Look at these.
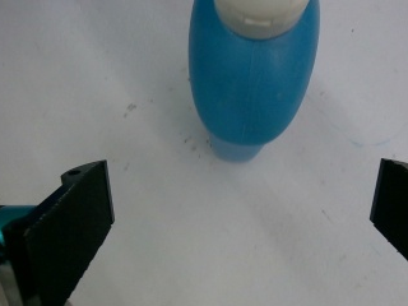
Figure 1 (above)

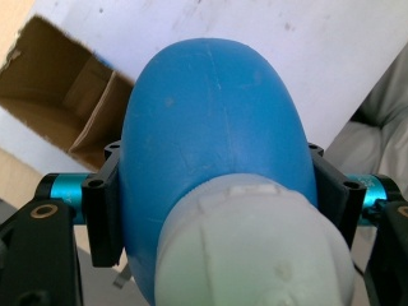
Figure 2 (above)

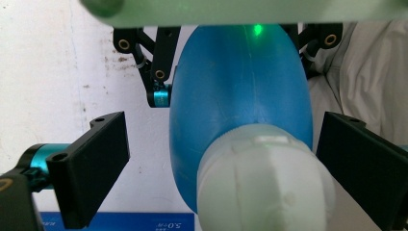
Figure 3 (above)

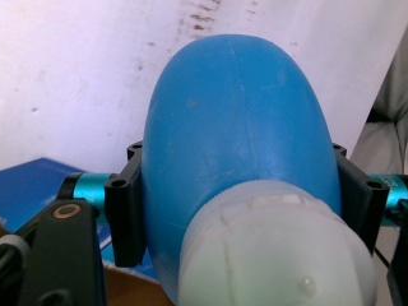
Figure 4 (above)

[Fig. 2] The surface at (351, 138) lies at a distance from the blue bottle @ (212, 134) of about 59cm.
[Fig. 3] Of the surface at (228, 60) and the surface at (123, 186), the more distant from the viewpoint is the surface at (123, 186).
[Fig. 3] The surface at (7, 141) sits 28cm from the camera.
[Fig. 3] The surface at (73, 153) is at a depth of 6cm.
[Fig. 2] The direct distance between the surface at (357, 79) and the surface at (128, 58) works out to 35cm.
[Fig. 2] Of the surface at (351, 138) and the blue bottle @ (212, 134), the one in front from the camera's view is the blue bottle @ (212, 134).
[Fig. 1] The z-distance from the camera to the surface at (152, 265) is 26cm.
